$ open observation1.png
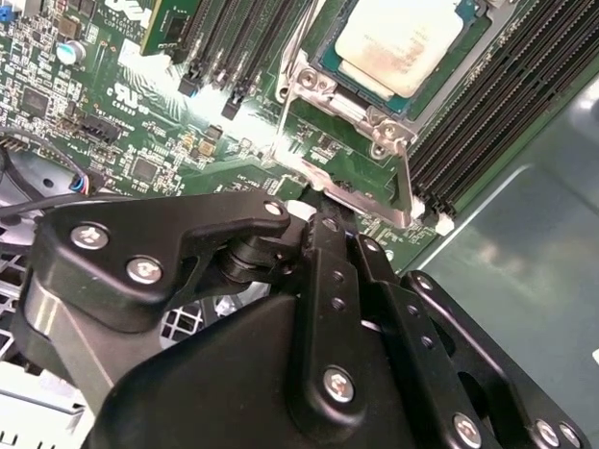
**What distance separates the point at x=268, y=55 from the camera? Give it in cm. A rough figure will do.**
17 centimetres.

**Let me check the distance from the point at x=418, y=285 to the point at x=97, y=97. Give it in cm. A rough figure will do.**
17 centimetres.

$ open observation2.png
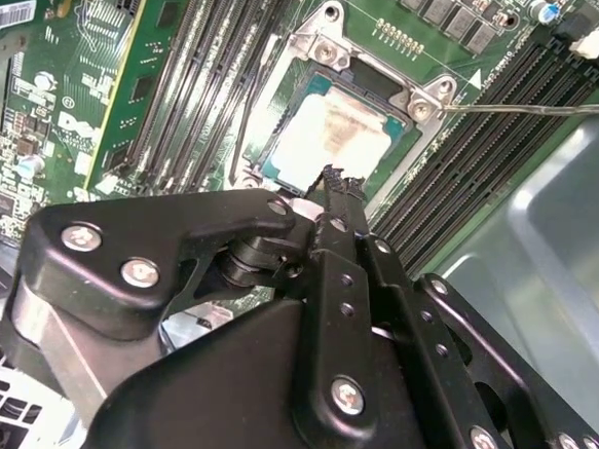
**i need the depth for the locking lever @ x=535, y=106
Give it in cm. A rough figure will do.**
17 centimetres.

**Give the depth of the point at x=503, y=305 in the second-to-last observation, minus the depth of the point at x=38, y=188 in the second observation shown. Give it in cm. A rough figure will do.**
-4 centimetres.

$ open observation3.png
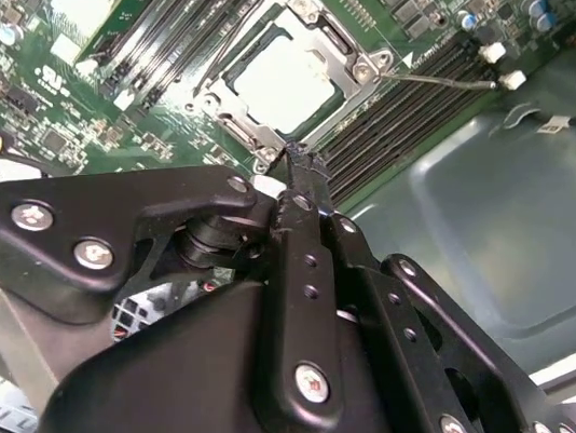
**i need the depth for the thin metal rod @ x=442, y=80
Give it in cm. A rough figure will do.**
23 centimetres.

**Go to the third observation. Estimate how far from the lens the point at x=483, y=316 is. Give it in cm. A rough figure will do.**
17 centimetres.

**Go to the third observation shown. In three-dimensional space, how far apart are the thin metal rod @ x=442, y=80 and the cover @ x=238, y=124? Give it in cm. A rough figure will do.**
11 centimetres.

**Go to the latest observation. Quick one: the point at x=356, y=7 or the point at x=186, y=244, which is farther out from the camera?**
The point at x=356, y=7.

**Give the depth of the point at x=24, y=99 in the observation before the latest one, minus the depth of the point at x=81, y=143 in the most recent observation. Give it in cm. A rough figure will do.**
-7 centimetres.

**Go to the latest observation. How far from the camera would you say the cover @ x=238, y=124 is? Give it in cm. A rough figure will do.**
24 centimetres.

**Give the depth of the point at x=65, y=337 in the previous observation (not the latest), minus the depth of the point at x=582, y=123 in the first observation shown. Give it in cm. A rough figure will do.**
-11 centimetres.

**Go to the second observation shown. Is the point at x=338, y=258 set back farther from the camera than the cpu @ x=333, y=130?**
No.

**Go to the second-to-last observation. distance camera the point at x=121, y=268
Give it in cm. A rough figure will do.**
7 centimetres.

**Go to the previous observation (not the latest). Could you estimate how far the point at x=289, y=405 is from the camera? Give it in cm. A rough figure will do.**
6 centimetres.

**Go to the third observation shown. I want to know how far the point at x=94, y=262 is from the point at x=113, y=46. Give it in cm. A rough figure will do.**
18 centimetres.

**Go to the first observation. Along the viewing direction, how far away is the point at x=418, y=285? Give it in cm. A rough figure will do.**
12 centimetres.

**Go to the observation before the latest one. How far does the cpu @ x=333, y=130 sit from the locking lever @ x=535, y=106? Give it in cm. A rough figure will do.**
9 centimetres.

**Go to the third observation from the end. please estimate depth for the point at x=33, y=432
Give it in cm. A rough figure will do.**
20 centimetres.

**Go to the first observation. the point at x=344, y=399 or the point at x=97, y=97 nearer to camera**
The point at x=344, y=399.

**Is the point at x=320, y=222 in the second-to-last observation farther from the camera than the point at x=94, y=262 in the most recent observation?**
Yes.

